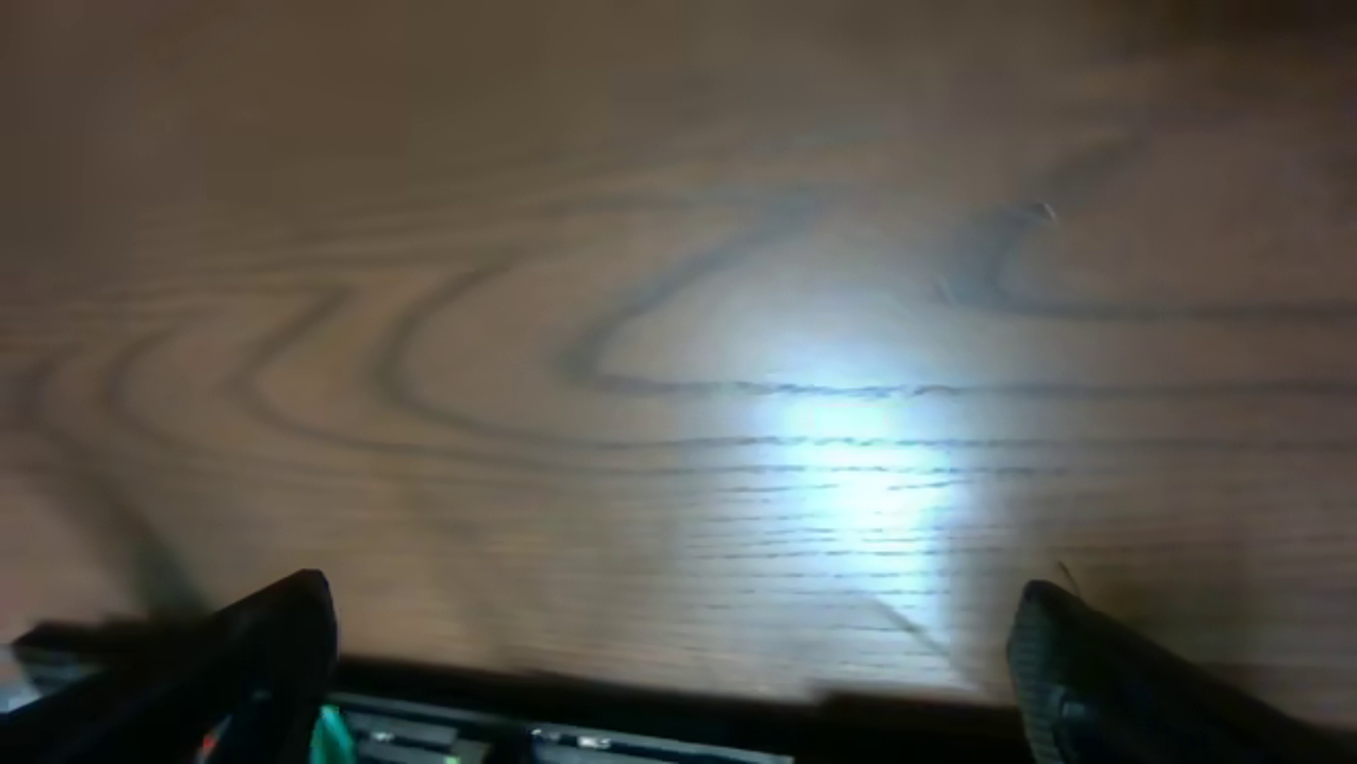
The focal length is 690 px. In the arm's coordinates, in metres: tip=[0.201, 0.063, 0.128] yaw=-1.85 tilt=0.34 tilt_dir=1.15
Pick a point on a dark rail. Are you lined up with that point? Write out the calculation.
Dark rail: pixel (639, 724)
Spot straight below the gripper: (822, 330)
Gap right in the picture ~ -0.063 m
Gap up in the picture ~ -0.188 m
Picture right, in the arm's axes = (cos(yaw), sin(yaw)) = (cos(-1.85), sin(-1.85)) = (-0.276, -0.961)
Picture up, in the arm's axes = (-sin(yaw), cos(yaw)) = (0.961, -0.276)
Move = gap right * picture right + gap up * picture up = -0.063 * (-0.276, -0.961) + (-0.188) * (0.961, -0.276) = (-0.163, 0.112) m
Goal = tip + move = (0.201, 0.063) + (-0.163, 0.112) = (0.038, 0.175) m
Distance to move = sqrt((-0.163)**2 + 0.112**2) = 0.198 m
Lined up (within 0.02 m)? 0.198 >= 0.02, so no
